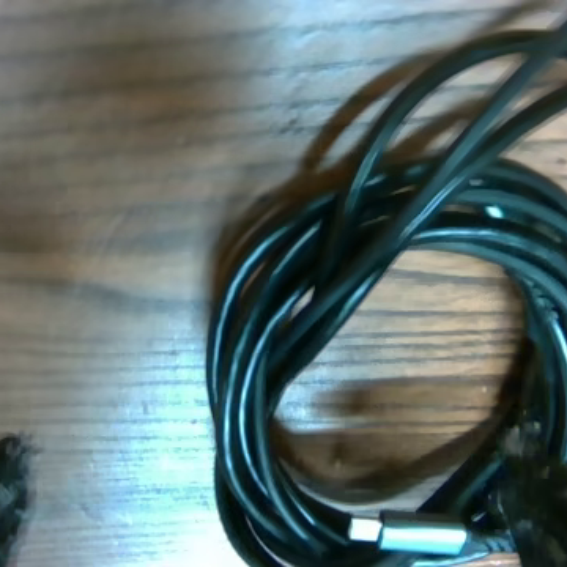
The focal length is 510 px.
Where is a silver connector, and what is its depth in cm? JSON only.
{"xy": [407, 533], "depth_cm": 13.5}
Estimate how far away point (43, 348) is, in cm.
12.9
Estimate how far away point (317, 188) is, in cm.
12.2
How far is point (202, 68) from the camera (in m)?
0.109
